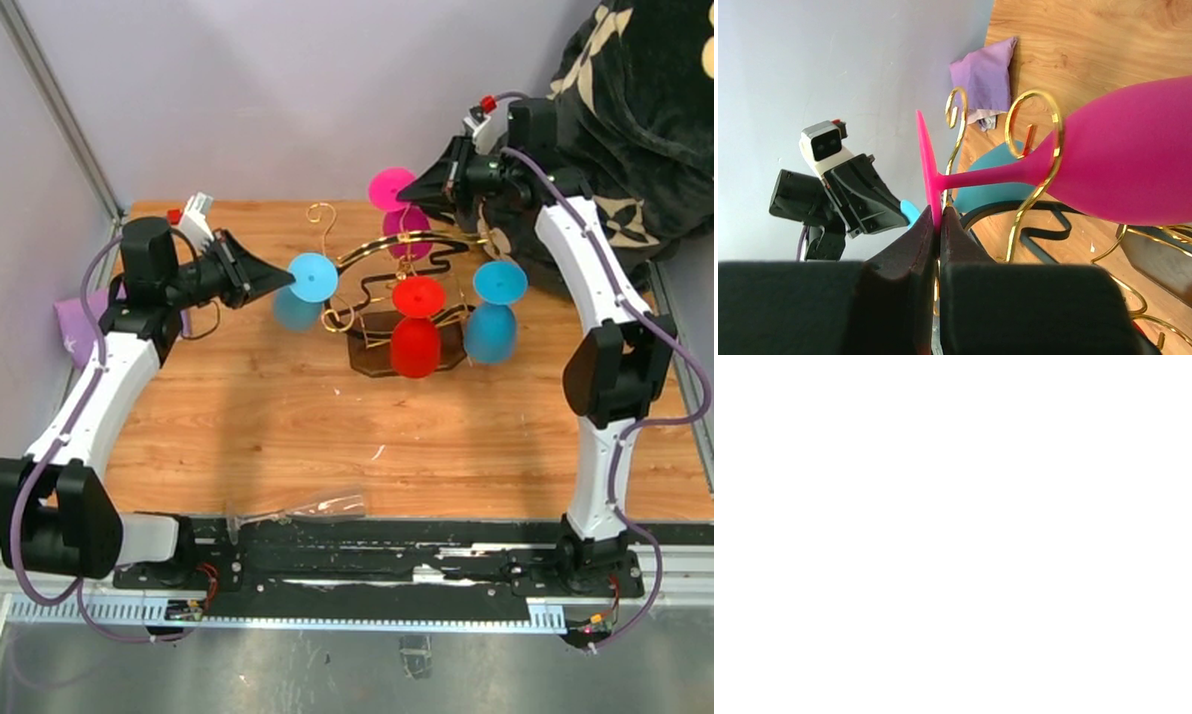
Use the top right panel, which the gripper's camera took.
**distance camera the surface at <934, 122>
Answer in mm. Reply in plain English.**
Relative to the camera, the surface at <934, 122> sits at a depth of 833 millimeters.

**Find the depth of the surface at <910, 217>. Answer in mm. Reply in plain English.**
Along the camera's viewing axis, the surface at <910, 217> is 332 millimeters out.

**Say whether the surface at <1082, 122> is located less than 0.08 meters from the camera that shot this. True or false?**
false

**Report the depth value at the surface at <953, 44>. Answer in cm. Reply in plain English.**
From where the picture was taken, the surface at <953, 44> is about 74.3 centimeters away.

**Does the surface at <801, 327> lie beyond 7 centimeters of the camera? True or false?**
false

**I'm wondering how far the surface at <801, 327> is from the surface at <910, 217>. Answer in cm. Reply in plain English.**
Measured point to point, the surface at <910, 217> and the surface at <801, 327> are 30.6 centimeters apart.

